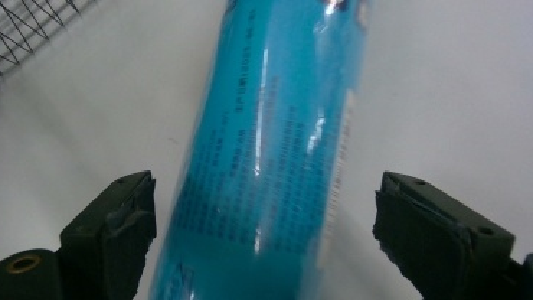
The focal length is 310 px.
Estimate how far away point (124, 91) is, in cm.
17.3
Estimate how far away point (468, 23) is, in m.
0.142
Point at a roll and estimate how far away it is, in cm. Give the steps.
Pixel: (272, 165)
Endpoints: (187, 160), (331, 191)
Span in pixels = sqrt((331 - 187)^2 + (191 - 160)^2) = 147 px
Physical span: about 4.8 cm
Depth = focal length * physical span / span in pixels = 310 * 4.8 / 147 = 10.1 cm
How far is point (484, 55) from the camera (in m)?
0.138
